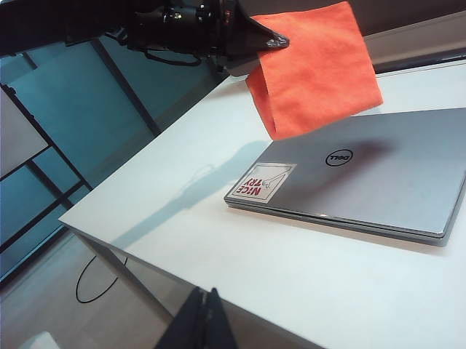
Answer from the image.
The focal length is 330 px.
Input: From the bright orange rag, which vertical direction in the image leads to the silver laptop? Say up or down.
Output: down
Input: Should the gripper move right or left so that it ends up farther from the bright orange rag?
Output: left
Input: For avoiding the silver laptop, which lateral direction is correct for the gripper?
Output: left
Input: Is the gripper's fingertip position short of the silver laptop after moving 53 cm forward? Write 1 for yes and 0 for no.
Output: 0
